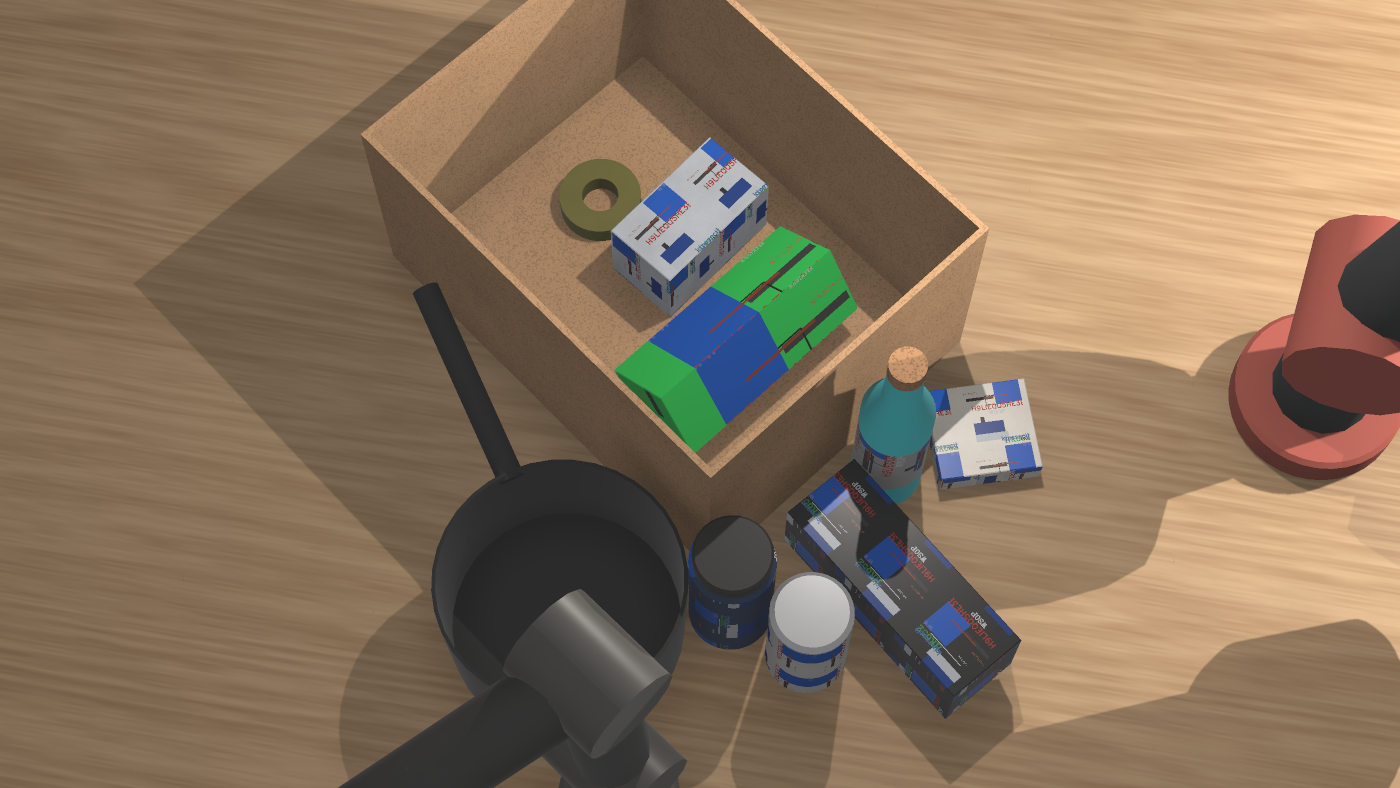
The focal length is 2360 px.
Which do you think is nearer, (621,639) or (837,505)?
(621,639)

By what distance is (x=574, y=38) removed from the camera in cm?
200.9

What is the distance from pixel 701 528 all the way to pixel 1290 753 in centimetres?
50.8

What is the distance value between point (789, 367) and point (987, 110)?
329 millimetres

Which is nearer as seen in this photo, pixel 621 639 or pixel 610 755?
pixel 621 639

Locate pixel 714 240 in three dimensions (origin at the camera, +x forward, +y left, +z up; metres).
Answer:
(1.991, -0.012, 0.130)

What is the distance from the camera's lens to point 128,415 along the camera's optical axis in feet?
6.583

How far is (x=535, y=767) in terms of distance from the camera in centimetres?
189.1

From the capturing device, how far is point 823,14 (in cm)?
215.9

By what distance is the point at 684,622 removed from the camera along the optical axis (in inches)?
74.05

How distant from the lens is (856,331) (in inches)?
80.11

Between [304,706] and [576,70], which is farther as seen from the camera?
[576,70]

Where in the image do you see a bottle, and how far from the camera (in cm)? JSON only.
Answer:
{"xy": [896, 425], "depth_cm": 183.2}

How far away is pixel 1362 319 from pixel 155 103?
1.068m

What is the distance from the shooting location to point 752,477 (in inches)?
72.51

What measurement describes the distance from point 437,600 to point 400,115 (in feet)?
1.267

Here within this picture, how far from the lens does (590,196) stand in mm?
2084

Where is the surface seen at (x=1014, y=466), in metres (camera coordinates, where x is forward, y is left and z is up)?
(1.964, -0.262, -0.060)
